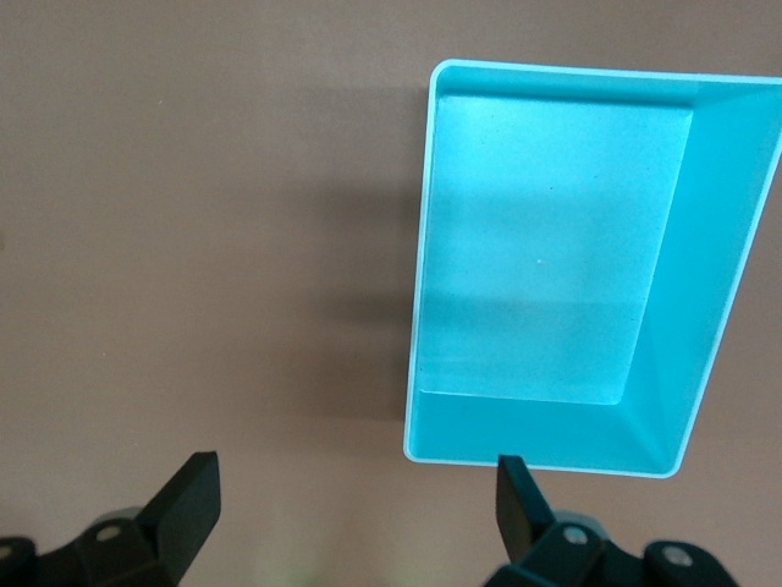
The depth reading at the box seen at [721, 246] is 363 mm.
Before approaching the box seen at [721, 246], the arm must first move 267 mm to the right and 74 mm up.
